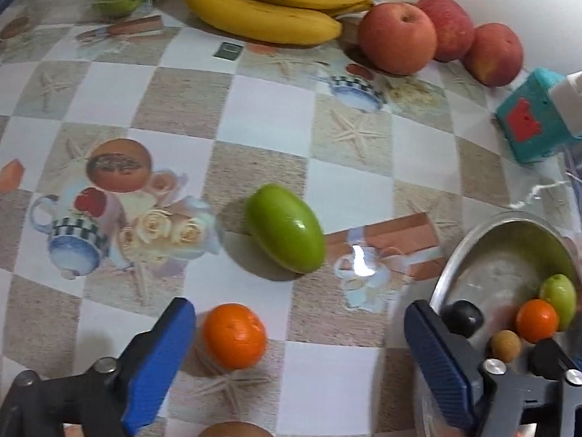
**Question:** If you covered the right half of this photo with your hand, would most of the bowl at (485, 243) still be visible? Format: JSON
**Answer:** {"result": "no"}

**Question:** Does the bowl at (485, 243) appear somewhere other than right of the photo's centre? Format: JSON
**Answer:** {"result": "no"}

